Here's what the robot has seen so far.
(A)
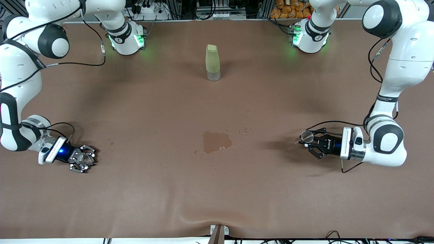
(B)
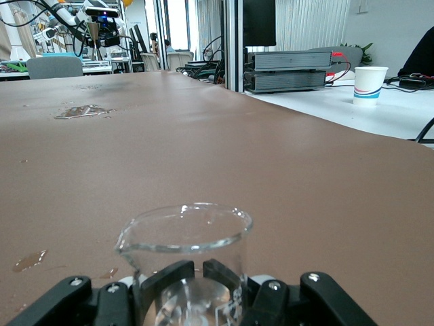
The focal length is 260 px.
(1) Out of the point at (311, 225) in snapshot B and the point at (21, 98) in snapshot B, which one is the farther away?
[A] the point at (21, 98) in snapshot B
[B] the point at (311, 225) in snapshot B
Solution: [A]
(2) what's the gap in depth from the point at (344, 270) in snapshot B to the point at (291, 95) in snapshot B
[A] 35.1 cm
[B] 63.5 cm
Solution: [B]
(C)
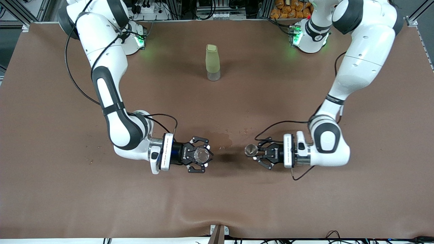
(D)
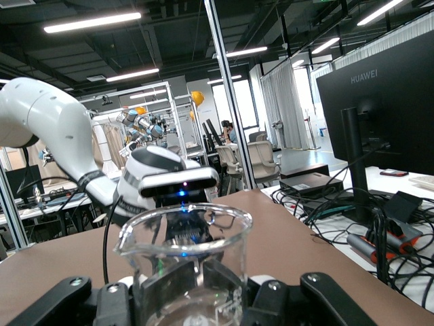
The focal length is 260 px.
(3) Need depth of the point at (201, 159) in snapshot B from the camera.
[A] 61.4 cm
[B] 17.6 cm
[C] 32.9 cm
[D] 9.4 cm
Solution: [C]
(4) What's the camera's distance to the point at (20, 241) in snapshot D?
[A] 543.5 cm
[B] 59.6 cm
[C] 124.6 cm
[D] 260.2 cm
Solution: [C]
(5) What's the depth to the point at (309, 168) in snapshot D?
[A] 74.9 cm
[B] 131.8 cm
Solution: [B]
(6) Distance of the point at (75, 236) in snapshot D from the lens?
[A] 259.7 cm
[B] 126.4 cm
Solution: [B]
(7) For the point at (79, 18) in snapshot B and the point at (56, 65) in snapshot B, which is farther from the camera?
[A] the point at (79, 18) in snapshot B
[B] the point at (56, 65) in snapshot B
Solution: [B]
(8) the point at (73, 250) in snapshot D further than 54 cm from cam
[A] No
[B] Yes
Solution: [B]
